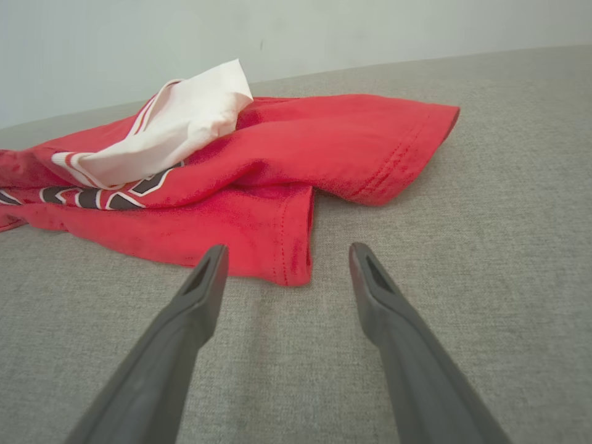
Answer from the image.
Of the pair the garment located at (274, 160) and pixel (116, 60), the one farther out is pixel (116, 60).
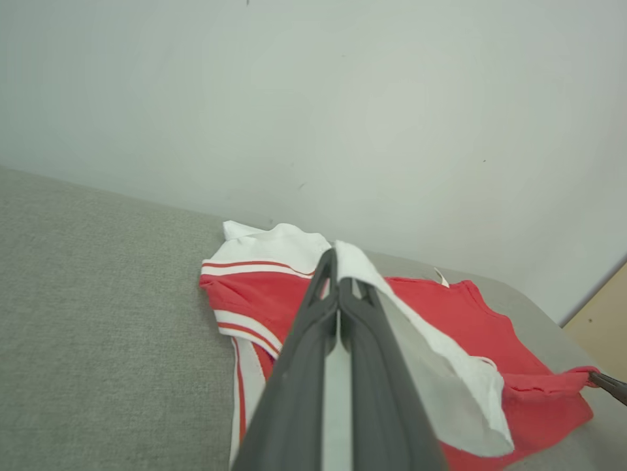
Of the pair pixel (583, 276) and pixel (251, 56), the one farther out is pixel (583, 276).
